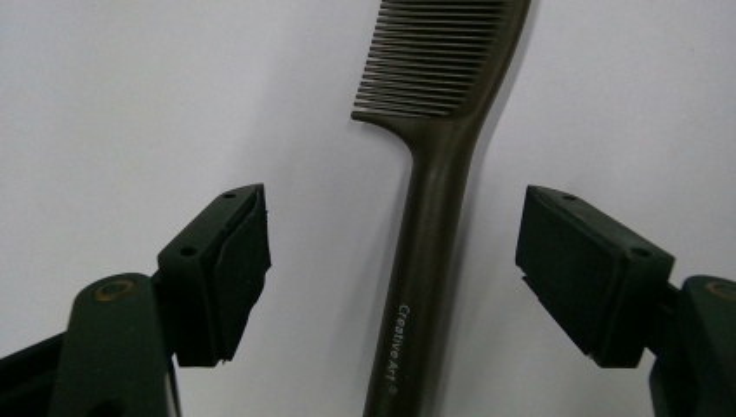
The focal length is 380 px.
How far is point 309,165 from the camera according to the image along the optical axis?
14.8 centimetres

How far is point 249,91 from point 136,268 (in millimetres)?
95

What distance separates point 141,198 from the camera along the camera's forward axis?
0.168 meters

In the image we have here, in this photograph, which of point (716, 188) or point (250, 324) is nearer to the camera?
point (716, 188)

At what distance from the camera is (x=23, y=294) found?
185 millimetres

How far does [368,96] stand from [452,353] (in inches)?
3.83

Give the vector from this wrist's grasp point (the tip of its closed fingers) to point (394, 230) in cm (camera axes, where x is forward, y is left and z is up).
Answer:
(2.9, 0.0, -0.6)

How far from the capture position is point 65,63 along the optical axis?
0.581 ft

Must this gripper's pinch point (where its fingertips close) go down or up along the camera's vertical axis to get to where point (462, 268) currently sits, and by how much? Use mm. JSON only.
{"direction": "down", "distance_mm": 19}

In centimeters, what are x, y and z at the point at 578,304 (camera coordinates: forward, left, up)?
(7.6, -4.3, -1.9)

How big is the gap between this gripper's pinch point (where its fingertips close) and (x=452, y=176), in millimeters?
25

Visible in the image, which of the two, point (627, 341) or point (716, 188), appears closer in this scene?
point (627, 341)

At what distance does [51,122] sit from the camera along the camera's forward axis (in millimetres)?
180

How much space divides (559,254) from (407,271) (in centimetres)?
5.0

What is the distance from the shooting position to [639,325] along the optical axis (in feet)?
0.224

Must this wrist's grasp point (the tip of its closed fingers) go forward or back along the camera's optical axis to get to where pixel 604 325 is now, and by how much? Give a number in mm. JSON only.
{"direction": "back", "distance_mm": 42}

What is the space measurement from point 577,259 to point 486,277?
58 millimetres

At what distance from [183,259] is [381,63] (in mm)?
97

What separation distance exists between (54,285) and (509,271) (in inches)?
8.16

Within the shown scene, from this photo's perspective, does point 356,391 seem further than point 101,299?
Yes

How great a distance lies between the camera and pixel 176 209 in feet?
0.536

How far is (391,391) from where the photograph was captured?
121mm

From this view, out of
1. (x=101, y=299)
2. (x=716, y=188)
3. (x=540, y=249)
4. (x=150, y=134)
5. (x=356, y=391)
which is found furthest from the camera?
(x=150, y=134)

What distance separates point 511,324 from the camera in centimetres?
13.1

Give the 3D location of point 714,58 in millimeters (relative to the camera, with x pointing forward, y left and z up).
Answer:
(116, -107, 47)

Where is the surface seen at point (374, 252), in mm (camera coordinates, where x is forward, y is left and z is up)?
(143, -2, -17)

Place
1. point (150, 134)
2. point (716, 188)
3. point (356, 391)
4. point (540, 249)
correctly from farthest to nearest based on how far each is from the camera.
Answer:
point (150, 134), point (356, 391), point (716, 188), point (540, 249)
